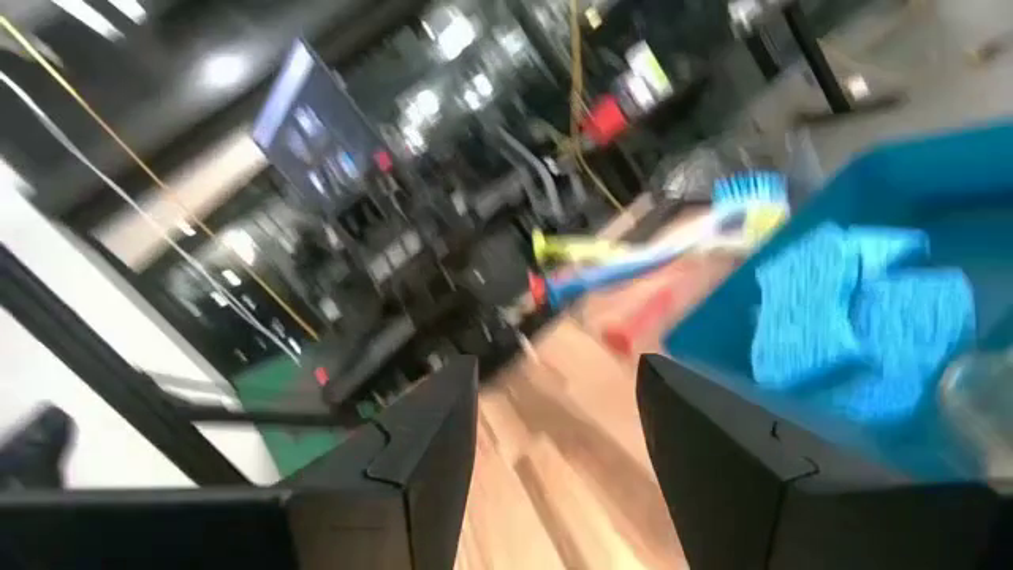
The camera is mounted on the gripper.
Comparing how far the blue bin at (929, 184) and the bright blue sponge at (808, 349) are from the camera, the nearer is the bright blue sponge.
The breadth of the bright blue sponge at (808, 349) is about 6 cm.
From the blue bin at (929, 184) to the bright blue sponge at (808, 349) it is 20 cm.
